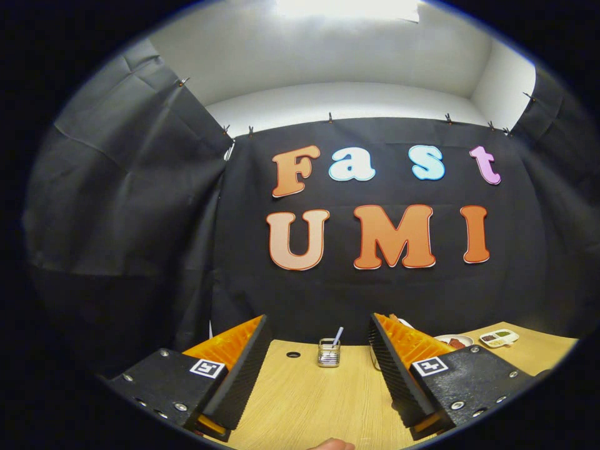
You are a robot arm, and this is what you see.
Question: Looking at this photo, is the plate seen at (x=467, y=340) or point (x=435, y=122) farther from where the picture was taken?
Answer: point (x=435, y=122)

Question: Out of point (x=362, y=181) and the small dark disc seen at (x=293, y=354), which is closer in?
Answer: small dark disc seen at (x=293, y=354)

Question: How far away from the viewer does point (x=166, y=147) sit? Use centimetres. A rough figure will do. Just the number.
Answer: 73

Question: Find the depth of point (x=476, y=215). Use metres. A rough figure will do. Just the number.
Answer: 0.70

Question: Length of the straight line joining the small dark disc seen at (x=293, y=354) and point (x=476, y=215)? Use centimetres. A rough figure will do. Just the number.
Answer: 106

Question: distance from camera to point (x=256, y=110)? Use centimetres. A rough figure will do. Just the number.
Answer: 198

